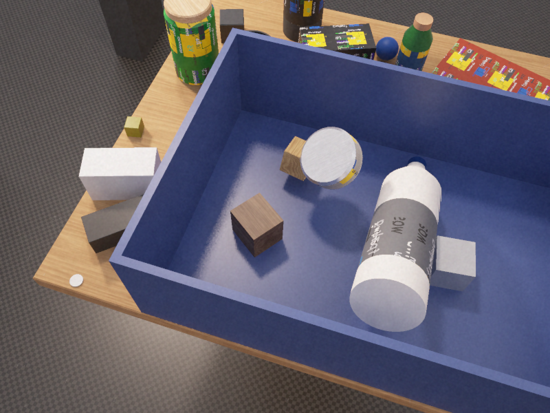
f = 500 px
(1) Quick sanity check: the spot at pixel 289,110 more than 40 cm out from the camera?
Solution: yes
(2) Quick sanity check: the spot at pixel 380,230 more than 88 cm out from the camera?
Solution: no
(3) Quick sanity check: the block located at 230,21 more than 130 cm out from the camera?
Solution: no
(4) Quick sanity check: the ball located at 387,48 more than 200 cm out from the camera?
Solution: no
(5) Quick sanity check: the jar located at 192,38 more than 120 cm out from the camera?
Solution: no
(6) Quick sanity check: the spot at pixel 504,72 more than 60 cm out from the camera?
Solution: yes
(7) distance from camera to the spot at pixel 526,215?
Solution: It's 78.9 cm away.
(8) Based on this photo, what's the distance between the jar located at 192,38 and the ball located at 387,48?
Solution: Approximately 35.8 cm.
